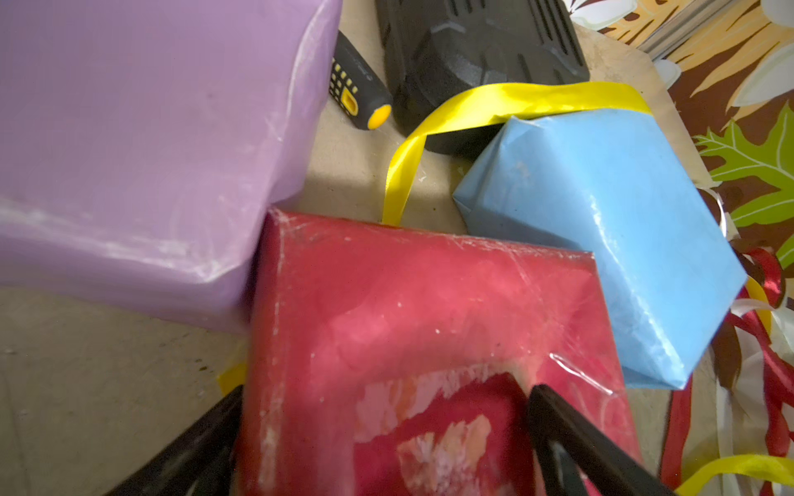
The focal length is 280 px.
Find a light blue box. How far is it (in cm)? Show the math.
Pixel: (577, 181)
Endpoints: (507, 123), (718, 326)
Size in pixels = sqrt((718 - 507)^2 + (326 - 123)^2) = 293 px
Physical size: about 14.7 cm
Distance from the camera = focal length * physical size / size in pixels = 280 * 14.7 / 293 = 14.0 cm
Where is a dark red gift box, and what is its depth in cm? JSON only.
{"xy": [412, 329], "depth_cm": 7.8}
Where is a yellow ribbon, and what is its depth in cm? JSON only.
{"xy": [489, 104], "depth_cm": 14.1}
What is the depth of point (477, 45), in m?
0.15
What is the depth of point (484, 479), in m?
0.08
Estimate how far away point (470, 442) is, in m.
0.08
